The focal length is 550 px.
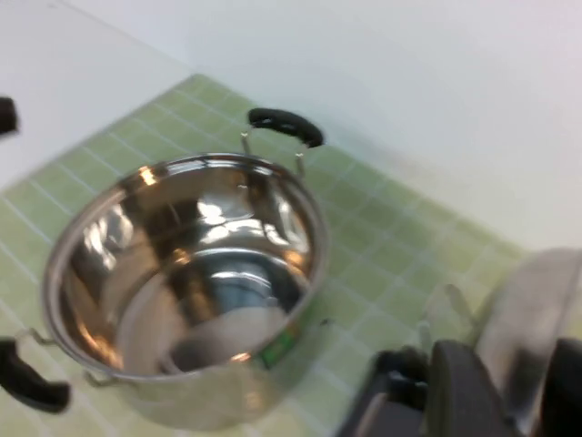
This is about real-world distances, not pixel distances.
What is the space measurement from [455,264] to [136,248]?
31.8cm

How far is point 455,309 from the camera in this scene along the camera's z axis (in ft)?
1.737

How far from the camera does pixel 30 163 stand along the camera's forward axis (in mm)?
722

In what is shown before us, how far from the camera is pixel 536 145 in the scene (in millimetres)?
467

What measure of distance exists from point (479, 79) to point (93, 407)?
440 millimetres

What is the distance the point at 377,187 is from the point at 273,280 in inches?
7.04

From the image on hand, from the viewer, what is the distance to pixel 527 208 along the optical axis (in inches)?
20.63

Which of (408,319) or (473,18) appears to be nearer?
(473,18)

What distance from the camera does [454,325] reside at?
0.519 m

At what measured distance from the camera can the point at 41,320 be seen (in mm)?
561

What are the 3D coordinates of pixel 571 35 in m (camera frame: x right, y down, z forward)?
(0.196, -0.135, 0.386)

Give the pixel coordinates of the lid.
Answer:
(536,309)

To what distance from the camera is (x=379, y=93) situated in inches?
22.62

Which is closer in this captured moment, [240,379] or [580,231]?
[240,379]

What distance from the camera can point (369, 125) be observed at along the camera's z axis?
2.044 ft

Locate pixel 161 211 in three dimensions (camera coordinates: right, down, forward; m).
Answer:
(-0.125, -0.018, 0.539)

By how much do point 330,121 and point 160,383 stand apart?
15.70 inches
